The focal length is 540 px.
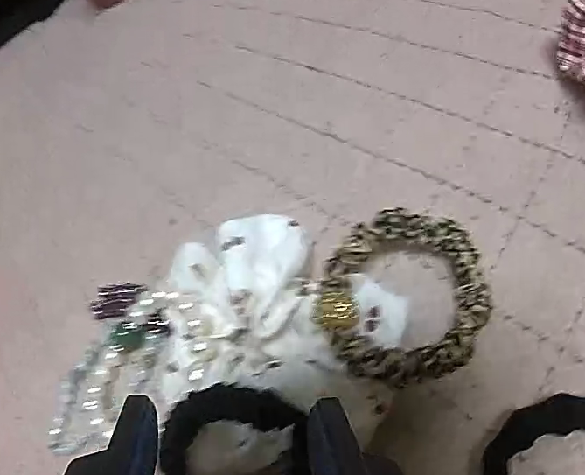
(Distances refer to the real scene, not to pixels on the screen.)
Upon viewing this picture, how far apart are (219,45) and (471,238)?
0.23m

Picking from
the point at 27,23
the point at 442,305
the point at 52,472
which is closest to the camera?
the point at 442,305

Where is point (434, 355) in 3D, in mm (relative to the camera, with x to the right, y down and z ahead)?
(41, 33, 149)

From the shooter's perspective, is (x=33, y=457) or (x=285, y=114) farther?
(x=285, y=114)

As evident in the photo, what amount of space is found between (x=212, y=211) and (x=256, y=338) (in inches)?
3.73

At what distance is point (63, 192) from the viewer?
0.33m

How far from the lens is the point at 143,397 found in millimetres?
113

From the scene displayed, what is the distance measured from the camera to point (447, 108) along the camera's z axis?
0.727 feet

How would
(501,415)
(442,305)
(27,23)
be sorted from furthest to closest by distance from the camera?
(27,23) → (442,305) → (501,415)

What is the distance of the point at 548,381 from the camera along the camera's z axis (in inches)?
5.60

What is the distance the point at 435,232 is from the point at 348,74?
0.12m

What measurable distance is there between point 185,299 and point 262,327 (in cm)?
3.6

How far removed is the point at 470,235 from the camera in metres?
0.18

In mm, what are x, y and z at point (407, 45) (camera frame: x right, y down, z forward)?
(59, -96, 256)

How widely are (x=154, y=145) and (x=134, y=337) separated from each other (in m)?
0.14

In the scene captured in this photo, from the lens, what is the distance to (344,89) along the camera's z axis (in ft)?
0.85

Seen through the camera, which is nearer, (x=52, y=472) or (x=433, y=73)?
(x=52, y=472)

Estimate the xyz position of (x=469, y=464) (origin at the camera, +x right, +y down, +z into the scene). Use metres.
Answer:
(0.052, 0.063, 0.138)

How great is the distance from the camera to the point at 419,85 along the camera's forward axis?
0.24m

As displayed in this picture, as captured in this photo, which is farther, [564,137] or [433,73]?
[433,73]

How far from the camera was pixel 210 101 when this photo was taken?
0.31 m

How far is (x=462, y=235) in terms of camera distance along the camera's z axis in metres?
0.17
